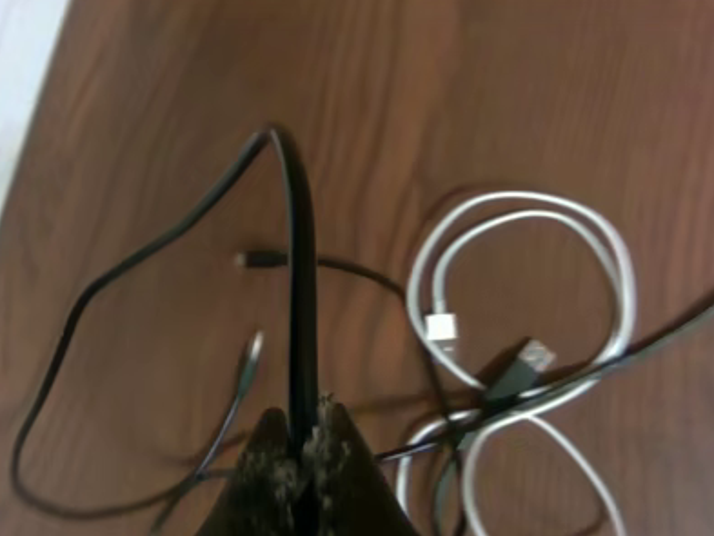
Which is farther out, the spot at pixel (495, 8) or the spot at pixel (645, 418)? spot at pixel (495, 8)
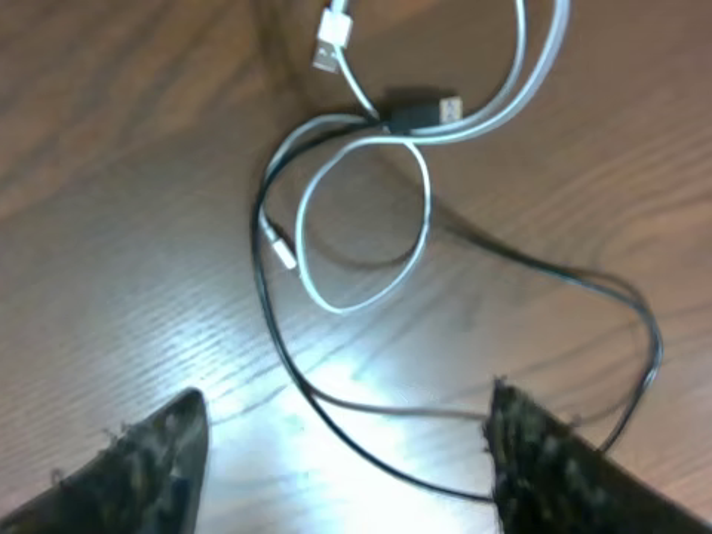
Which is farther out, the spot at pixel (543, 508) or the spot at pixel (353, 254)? spot at pixel (353, 254)
